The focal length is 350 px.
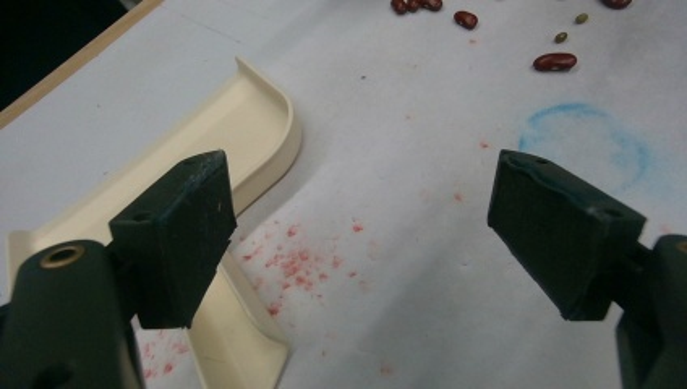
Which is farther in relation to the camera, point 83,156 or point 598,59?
point 83,156

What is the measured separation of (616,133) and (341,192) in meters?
0.12

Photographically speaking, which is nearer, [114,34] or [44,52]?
[114,34]

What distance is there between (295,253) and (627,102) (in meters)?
0.16

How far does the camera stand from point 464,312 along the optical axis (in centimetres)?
12.9

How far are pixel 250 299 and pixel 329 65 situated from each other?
0.494ft

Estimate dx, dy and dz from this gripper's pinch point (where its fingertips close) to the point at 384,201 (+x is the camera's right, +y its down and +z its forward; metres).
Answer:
(0.014, 0.008, 0.054)

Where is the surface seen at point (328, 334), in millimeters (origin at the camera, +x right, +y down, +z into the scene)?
(-6, 56, 140)

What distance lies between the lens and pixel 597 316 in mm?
74

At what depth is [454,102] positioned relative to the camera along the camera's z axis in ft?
0.58

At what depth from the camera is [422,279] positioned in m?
0.14

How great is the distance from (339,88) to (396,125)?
0.05 meters

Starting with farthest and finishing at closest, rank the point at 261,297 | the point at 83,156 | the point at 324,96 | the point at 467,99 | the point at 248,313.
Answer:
the point at 83,156
the point at 324,96
the point at 467,99
the point at 261,297
the point at 248,313

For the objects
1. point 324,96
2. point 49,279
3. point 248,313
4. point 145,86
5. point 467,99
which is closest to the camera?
point 49,279

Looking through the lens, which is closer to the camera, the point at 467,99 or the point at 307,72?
the point at 467,99

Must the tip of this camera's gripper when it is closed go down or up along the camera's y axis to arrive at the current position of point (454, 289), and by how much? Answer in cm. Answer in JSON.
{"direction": "down", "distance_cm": 4.1}

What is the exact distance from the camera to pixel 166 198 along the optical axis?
7.6 centimetres

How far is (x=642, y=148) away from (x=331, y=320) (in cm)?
14.2

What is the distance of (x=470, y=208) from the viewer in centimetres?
14.8

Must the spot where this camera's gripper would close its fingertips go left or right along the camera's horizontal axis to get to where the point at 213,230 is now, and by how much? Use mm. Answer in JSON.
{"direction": "left", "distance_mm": 39}

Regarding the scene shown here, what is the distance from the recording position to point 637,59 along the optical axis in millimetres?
159

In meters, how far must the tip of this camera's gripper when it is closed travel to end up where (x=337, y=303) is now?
0.06

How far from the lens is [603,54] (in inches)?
6.53

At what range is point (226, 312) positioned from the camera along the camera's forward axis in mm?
156

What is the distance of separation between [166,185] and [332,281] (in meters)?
0.09

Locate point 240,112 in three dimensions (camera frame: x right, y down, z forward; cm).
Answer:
(-6.6, -5.2, 22.4)

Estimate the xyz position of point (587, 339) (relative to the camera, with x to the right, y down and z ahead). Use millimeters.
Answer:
(80, 47, 114)
